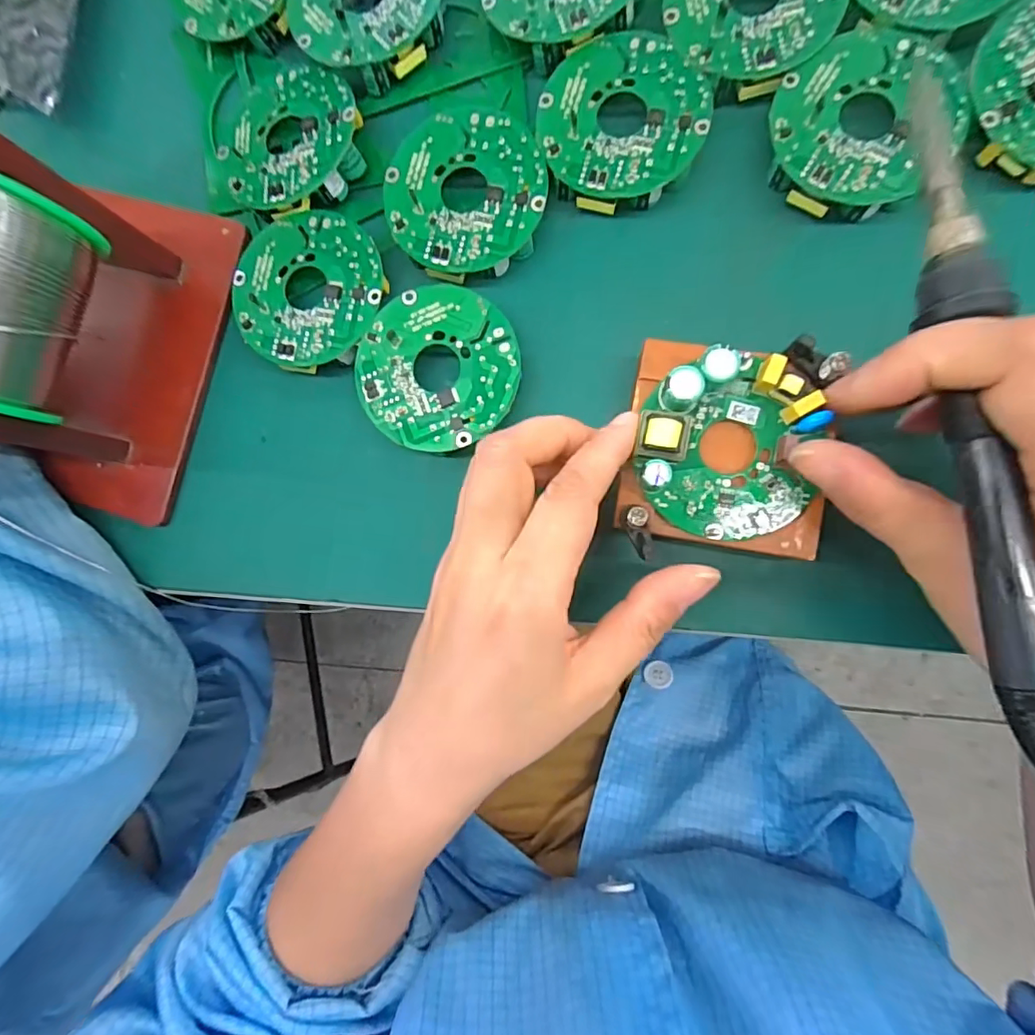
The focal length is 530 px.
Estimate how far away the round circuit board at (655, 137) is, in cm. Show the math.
Endpoints: (614, 32), (614, 212)
Actual size ≈ 7.2 cm
Size in pixels = 212 − 32 = 180 px
Distance = focal length × actual size / size in pixels = 530 × 7.2 / 180 = 21.2 cm
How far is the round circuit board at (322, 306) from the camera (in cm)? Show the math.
Endpoints: (310, 210), (310, 373)
Actual size ≈ 6.9 cm
Size in pixels = 373 − 210 = 163 px
Distance = focal length × actual size / size in pixels = 530 × 6.9 / 163 = 22.4 cm
